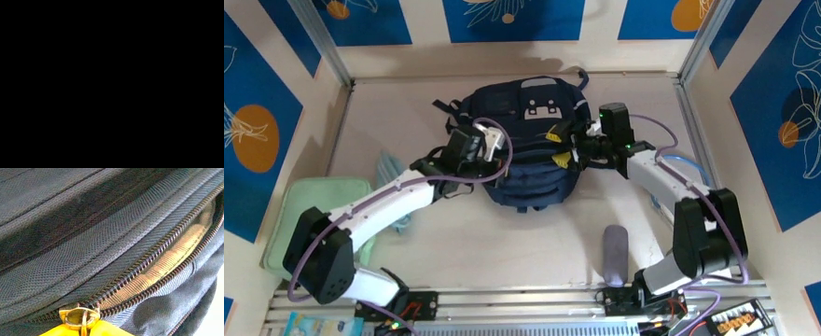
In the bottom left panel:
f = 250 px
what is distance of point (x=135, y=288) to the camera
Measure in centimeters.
11.4 cm
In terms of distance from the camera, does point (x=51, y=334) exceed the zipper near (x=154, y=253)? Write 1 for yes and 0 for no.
0
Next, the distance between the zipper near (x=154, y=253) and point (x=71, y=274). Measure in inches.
1.4 in
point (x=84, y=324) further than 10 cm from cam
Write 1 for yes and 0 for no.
0
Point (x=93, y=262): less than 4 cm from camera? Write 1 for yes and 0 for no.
0
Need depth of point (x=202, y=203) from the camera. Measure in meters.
0.119 m
